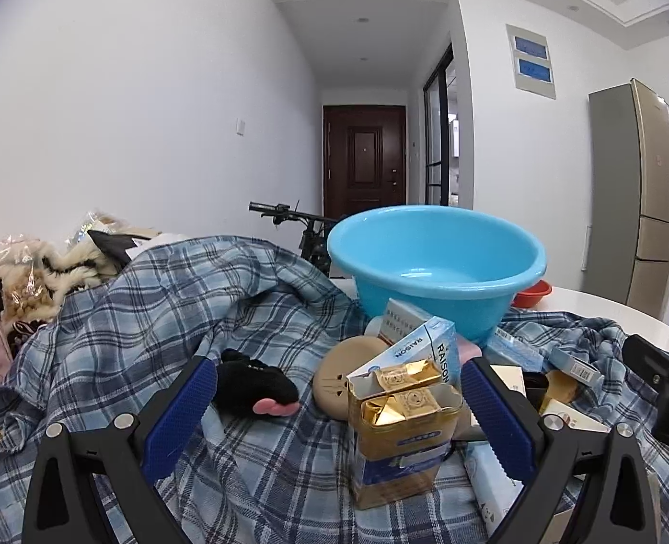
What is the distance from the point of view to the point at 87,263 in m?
0.381

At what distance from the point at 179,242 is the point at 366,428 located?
1.158ft

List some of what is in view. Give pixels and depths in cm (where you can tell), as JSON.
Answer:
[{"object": "blue RAISON box", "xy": [416, 347], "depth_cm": 19.7}, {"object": "light blue basin", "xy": [436, 266], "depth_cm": 51.6}, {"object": "plaid cloth", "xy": [147, 314], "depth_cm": 26.5}, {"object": "bicycle", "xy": [316, 244]}, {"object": "black toy", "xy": [253, 383], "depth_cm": 19.4}]

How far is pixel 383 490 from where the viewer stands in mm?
138

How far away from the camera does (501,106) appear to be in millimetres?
1344

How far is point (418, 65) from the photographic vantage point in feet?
8.794

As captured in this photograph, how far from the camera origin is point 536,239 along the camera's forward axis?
1.161 ft

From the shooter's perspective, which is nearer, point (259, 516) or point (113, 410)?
point (259, 516)

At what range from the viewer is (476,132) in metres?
1.418

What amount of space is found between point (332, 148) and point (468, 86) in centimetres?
290.4

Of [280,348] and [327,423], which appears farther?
[280,348]

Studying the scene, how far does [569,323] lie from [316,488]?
1.263 ft

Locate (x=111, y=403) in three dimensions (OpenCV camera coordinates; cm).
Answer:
(-17.8, 10.4, 16.7)

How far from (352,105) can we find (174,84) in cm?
368.9

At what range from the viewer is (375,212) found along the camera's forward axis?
49.7 cm

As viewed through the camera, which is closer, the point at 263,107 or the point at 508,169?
the point at 508,169

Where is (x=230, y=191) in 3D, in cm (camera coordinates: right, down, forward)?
(-49.2, -38.2, 129.9)

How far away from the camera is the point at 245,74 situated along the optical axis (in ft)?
4.137
